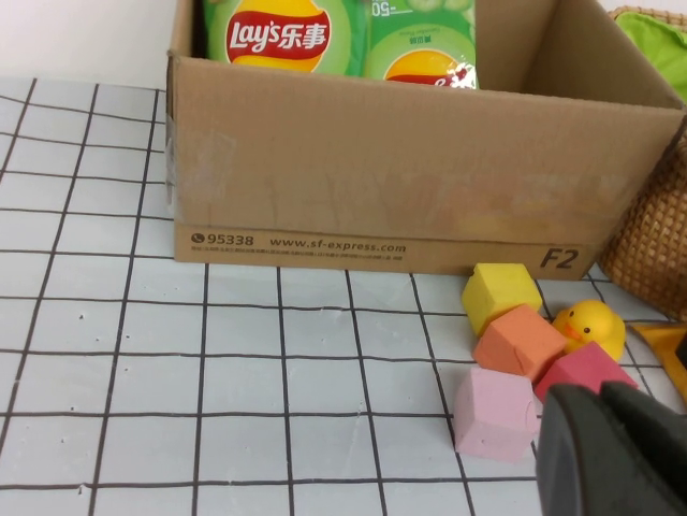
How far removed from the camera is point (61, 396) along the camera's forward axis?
36.4 centimetres

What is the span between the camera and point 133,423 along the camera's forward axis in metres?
0.361

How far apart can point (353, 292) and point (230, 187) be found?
120 millimetres

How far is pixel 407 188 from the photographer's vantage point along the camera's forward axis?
0.418m

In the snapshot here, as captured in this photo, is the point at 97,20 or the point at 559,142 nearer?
the point at 559,142

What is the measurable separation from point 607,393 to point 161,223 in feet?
1.372

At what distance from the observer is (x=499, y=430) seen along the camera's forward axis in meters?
0.366

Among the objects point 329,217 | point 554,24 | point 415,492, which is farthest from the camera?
point 554,24

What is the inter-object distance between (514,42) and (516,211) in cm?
19.8

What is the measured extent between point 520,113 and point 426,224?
100mm

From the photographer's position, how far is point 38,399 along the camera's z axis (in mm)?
360

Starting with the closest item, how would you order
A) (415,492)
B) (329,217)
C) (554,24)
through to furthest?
1. (415,492)
2. (329,217)
3. (554,24)

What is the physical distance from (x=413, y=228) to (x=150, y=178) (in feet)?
0.709

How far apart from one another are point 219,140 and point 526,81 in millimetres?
324

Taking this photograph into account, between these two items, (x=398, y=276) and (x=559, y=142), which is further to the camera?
(x=398, y=276)

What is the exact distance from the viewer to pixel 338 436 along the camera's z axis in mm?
378

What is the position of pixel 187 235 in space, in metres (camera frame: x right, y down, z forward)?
(-0.102, -0.022, 0.434)

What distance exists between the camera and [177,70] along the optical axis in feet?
1.112

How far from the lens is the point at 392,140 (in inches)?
15.19

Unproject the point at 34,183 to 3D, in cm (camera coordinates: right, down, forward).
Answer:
(-22.8, -6.3, 48.7)

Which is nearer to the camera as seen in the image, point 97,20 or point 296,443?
point 296,443

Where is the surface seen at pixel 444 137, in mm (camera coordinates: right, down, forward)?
(62, -79, 388)

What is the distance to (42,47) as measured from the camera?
0.563 m
